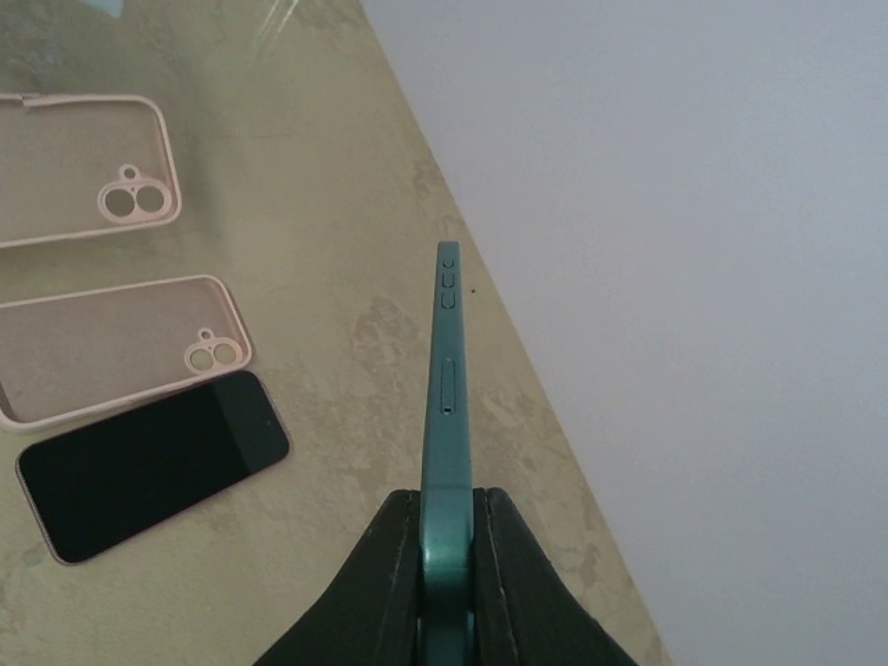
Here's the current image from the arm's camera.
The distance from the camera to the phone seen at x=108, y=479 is 30.8 cm.
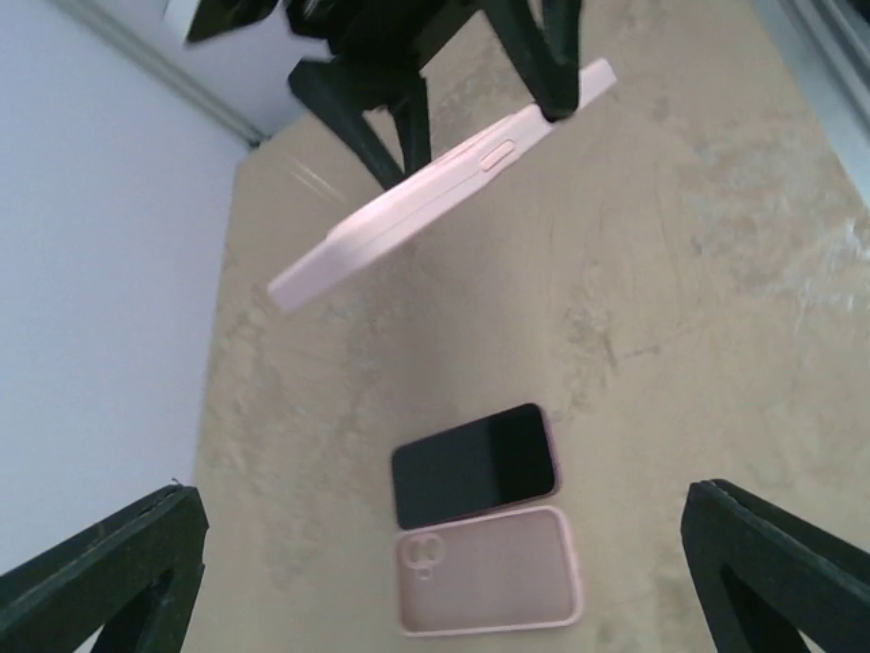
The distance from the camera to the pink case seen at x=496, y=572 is 38.4 cm.
